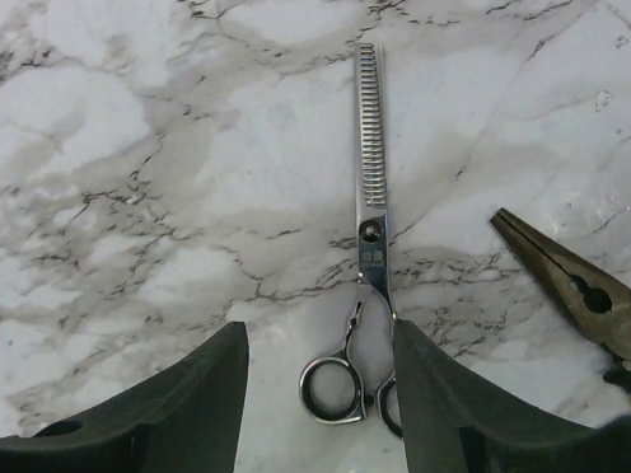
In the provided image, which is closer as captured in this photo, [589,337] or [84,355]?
[589,337]

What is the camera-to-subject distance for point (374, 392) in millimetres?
189

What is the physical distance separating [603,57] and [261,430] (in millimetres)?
192

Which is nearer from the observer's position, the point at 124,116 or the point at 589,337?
the point at 589,337

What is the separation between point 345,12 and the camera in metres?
0.200

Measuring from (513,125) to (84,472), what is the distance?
17.6 cm

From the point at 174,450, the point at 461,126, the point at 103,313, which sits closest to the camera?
the point at 174,450

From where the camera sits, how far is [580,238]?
176mm

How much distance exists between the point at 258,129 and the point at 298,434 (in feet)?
0.404

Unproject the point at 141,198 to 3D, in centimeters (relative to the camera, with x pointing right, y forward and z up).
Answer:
(-7.3, 21.5, 1.6)

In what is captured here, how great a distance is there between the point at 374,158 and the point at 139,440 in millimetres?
144

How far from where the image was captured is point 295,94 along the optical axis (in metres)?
0.202

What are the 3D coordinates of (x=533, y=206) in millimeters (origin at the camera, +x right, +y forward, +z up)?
(80, 180, 11)

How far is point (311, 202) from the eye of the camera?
19.9cm

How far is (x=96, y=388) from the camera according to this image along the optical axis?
215 millimetres

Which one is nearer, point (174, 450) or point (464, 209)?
point (174, 450)

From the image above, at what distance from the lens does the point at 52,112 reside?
0.226 m

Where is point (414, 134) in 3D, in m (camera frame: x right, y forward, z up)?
(0.038, 0.191, 0.039)

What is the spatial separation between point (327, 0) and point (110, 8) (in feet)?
0.312

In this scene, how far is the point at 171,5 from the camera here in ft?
0.710

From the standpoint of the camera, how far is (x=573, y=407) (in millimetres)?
173

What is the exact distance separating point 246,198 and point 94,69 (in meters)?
0.090

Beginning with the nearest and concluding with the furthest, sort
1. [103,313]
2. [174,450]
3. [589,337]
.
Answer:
[174,450]
[589,337]
[103,313]
